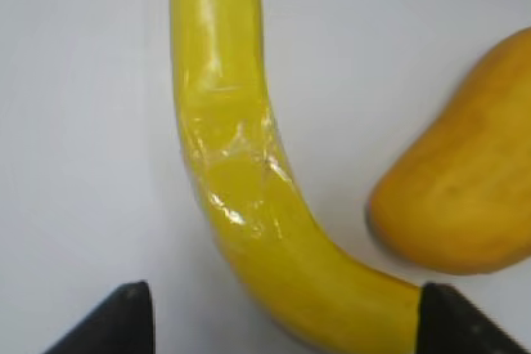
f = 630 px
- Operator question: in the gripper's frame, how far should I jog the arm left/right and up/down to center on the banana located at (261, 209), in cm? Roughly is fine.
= 1 to the left and 3 down
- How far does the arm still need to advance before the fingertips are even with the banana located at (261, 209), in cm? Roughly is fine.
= 11
